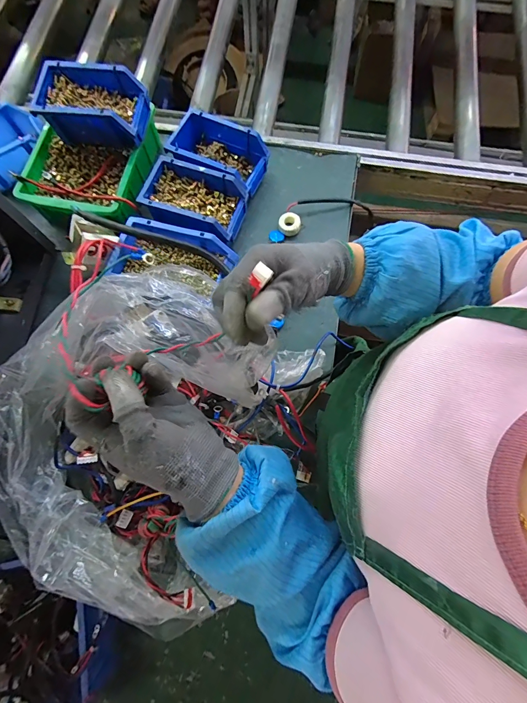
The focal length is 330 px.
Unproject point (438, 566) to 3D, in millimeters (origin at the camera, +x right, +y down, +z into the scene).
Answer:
(95, 116, 178)

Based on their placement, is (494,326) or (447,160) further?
(447,160)

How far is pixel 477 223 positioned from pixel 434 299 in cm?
9.6

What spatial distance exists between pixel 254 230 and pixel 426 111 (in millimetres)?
1583

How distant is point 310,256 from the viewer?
0.292m

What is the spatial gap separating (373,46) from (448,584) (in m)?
1.869

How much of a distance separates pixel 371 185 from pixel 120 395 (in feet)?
2.296

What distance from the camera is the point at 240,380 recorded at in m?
0.414

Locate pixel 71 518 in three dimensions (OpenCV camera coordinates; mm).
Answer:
(-251, 218, 430)

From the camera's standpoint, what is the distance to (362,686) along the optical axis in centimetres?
22.0

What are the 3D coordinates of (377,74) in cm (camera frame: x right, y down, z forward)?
(50.3, -122.4, 145.4)

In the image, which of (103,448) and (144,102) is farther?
(144,102)

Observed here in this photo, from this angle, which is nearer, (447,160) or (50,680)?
(447,160)

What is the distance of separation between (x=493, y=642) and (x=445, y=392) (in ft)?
0.428

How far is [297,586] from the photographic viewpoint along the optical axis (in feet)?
0.869

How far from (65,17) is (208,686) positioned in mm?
2485

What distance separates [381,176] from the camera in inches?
27.41

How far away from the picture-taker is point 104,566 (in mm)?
404

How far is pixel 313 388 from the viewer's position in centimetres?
51.6

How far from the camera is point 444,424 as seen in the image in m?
0.211

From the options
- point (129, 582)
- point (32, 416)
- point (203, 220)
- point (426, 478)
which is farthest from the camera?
point (203, 220)

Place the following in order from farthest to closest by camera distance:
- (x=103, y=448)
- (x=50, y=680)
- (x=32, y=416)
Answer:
(x=50, y=680)
(x=32, y=416)
(x=103, y=448)

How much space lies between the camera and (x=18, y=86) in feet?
2.531
